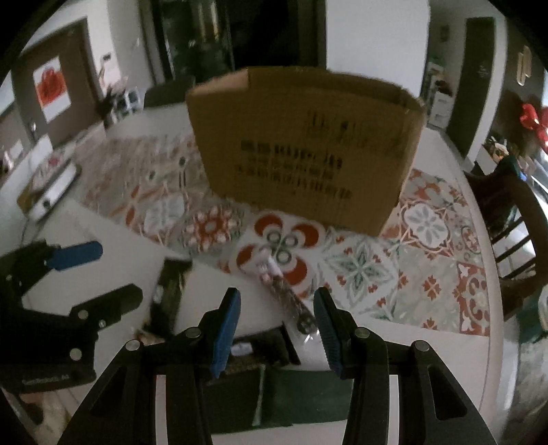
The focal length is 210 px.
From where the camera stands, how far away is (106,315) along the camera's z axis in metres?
0.085

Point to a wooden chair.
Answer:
[510,219]

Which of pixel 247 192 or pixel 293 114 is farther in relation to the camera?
pixel 247 192

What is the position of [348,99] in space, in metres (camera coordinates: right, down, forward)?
(0.052, -0.099, 0.124)

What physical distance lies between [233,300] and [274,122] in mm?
146

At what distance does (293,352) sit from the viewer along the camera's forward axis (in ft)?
0.497

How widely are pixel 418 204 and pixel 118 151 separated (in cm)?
75.8

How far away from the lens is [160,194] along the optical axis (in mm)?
305

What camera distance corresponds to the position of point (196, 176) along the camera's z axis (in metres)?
0.326

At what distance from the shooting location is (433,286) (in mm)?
184

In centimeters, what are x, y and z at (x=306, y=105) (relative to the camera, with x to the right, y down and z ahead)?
(2.3, -10.2, 14.1)

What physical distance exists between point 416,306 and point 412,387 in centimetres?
15.8

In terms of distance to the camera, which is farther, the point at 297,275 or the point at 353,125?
the point at 297,275

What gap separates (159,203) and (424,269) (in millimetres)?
376

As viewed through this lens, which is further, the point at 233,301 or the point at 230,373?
the point at 230,373

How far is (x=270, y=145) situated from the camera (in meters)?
0.186

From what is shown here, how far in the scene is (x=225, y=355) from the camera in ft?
0.262

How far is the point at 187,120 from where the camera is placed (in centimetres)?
52.1
